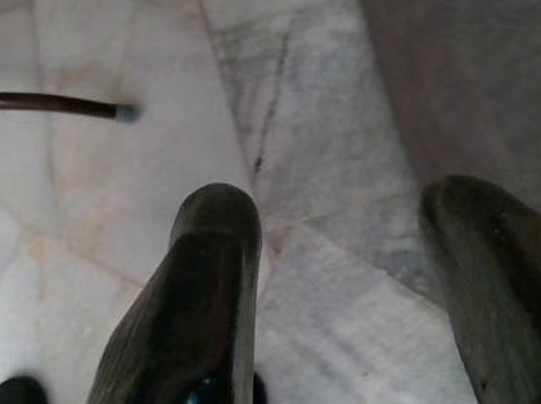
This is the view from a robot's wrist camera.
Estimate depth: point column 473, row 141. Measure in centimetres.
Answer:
~32.2cm
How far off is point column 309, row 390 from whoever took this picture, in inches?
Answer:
~25.6in
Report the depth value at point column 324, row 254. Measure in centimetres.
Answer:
~67.0cm
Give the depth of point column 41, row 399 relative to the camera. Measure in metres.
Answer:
~0.649m
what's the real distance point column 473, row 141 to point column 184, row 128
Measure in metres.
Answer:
~0.455m
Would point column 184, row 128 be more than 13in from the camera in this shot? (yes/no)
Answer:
Yes
